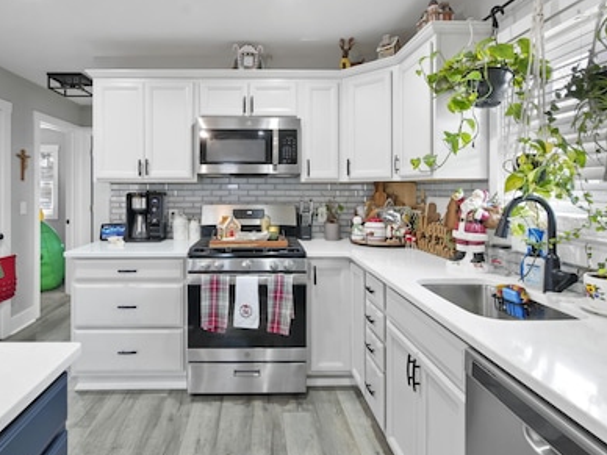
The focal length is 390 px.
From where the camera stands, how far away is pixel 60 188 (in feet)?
17.3

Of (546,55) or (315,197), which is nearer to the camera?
(546,55)

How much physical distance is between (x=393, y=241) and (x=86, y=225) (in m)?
3.56

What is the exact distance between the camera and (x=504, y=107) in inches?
79.5

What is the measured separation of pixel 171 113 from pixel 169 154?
310 mm

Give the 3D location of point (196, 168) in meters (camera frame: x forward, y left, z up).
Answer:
(2.90, 0.83, 0.46)

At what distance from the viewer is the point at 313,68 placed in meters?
3.35

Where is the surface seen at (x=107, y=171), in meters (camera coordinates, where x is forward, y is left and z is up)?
(2.82, 1.50, 0.44)

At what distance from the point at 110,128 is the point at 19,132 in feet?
4.72

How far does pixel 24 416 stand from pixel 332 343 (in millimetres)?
2084

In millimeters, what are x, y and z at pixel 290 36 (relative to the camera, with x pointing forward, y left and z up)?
(2809, 111, 1433)

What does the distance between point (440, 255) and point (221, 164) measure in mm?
1591

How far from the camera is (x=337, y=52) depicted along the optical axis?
3.20 m

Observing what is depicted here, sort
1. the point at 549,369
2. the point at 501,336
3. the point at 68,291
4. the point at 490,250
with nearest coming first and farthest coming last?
the point at 549,369
the point at 501,336
the point at 490,250
the point at 68,291

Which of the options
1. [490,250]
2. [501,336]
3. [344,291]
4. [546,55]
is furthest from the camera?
[344,291]

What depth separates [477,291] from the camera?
1.89m

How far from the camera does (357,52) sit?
318cm

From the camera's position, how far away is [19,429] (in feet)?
2.64

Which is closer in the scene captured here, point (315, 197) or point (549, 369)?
point (549, 369)

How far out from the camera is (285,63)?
130 inches

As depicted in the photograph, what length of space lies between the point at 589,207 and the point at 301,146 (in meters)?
1.81

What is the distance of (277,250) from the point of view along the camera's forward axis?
2639mm

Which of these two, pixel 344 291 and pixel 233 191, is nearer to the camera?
pixel 344 291
